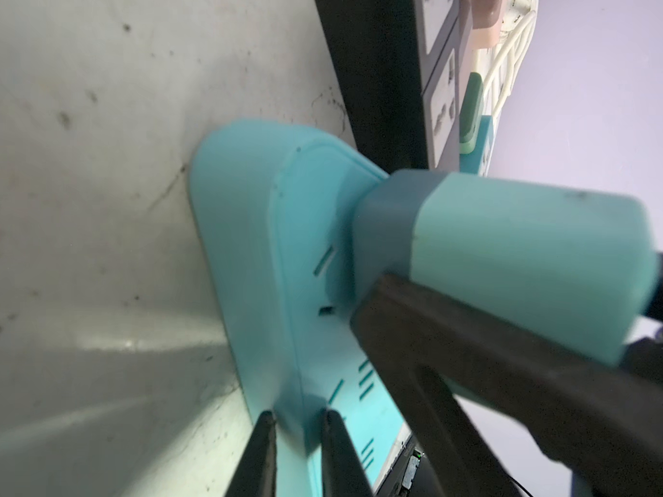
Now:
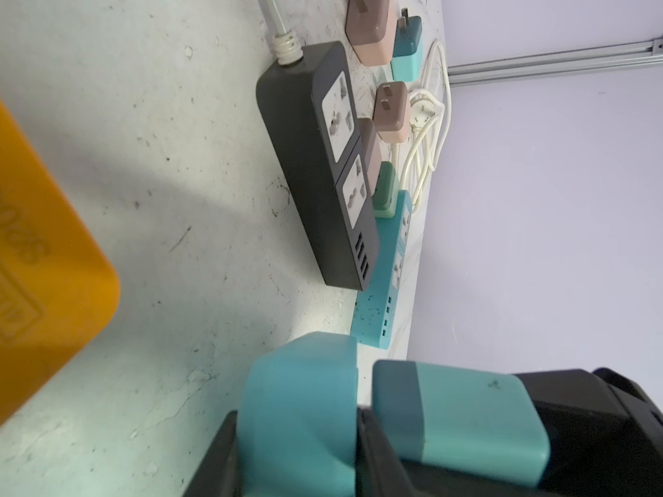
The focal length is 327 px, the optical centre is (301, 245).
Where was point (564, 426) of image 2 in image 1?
moved
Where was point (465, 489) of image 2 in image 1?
moved
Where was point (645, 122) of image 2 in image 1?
out of view
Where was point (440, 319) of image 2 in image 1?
hidden
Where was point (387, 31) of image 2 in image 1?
out of view
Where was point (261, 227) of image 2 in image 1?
hidden
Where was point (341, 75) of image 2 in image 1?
out of view
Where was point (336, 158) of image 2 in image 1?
[428, 47]
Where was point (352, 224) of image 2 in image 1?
[437, 161]
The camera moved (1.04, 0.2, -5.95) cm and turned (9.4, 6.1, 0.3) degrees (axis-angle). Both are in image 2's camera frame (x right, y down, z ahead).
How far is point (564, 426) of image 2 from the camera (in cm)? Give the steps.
Same point in image 1: it moved, so can't triangulate
Depth by eye ≈ 11.6 cm
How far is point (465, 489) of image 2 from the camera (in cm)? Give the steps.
Same point in image 1: it moved, so can't triangulate
Depth by eye ≈ 8.8 cm
